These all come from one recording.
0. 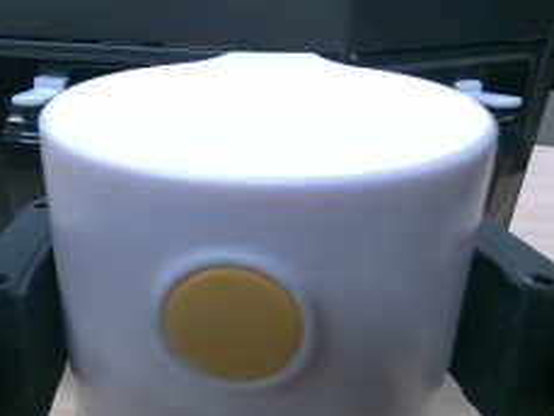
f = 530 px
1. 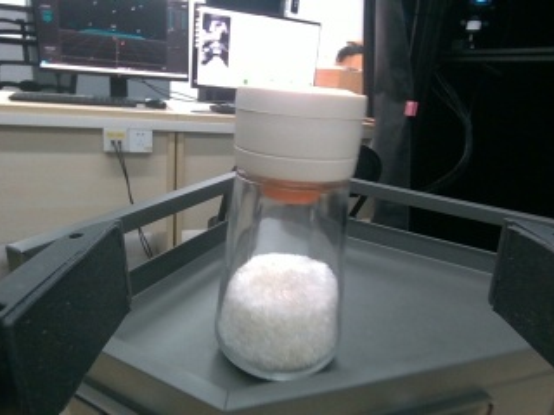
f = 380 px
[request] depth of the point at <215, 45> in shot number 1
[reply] 1707 millimetres.
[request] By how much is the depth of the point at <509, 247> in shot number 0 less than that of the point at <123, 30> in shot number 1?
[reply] 1511 millimetres.
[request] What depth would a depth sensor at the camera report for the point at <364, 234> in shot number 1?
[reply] 396 millimetres.
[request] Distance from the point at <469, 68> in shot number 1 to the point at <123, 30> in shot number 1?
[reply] 1410 millimetres.
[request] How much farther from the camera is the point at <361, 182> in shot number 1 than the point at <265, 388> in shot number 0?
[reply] 319 millimetres.
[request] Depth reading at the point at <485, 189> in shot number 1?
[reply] 1461 millimetres.
